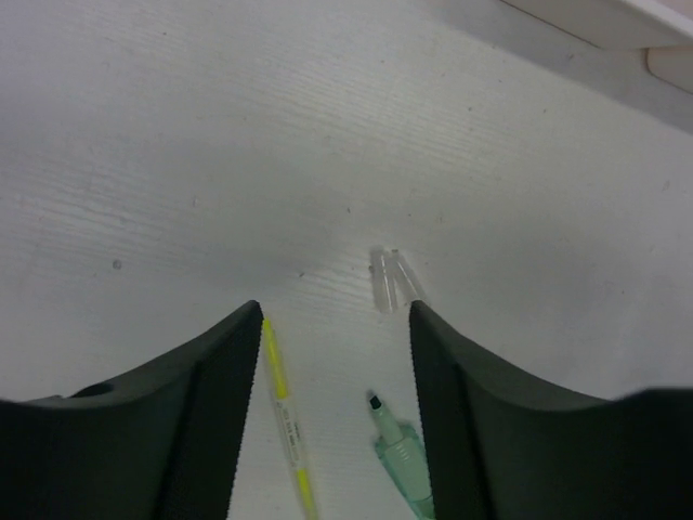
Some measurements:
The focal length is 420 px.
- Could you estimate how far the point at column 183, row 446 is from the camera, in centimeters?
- Roughly 7.9cm.
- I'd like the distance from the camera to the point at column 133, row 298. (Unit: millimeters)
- 199mm.
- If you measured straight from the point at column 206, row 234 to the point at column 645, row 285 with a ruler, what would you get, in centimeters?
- About 26.3cm apart.
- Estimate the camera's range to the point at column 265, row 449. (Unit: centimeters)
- About 23.5cm.
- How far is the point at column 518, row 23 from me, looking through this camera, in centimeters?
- Around 20.3cm.
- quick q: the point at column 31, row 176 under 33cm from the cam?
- Yes.
